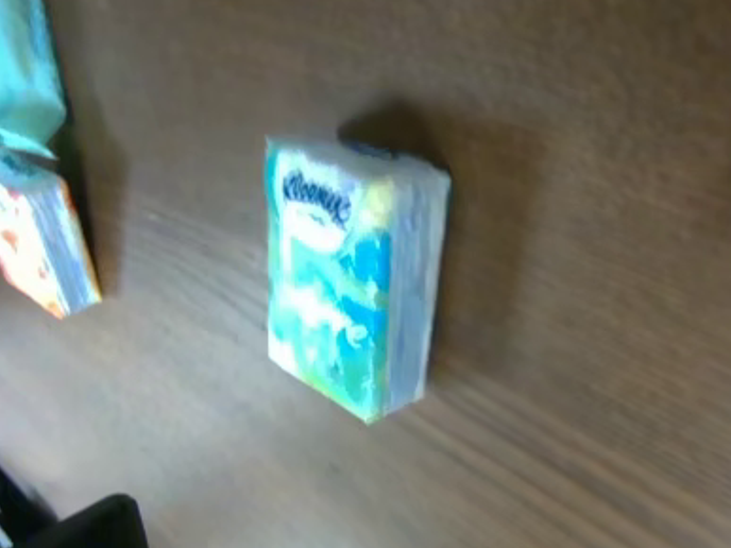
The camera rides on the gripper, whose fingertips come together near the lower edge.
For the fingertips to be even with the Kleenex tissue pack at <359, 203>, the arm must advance 83 millimetres.
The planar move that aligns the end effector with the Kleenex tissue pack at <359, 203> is 22 millimetres to the left and 30 millimetres up.
